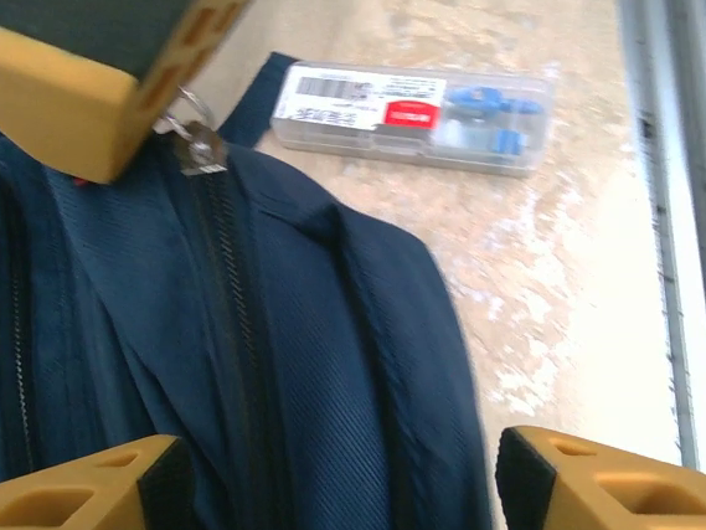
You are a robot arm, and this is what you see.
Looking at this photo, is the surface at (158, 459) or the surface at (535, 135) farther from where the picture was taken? The surface at (535, 135)
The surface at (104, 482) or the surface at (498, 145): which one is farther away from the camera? The surface at (498, 145)
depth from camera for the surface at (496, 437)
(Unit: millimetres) 190 mm
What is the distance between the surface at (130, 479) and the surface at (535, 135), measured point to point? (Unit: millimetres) 200 mm
